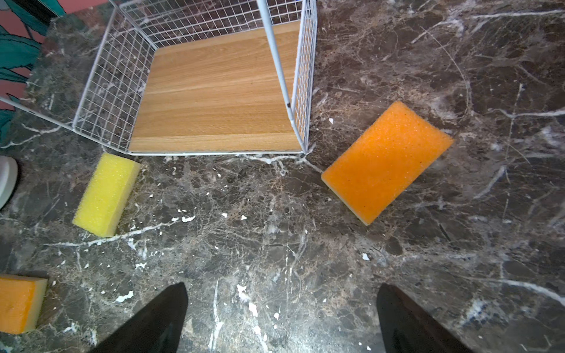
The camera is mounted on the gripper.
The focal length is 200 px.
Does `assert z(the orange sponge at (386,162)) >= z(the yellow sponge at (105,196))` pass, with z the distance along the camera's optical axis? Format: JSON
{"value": "no"}
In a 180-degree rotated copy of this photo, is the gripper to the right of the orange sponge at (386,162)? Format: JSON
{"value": "yes"}
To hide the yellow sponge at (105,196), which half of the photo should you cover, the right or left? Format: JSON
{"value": "left"}
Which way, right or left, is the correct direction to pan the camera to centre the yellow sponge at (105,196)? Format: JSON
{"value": "left"}
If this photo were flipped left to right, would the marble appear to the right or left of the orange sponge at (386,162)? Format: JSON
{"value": "right"}
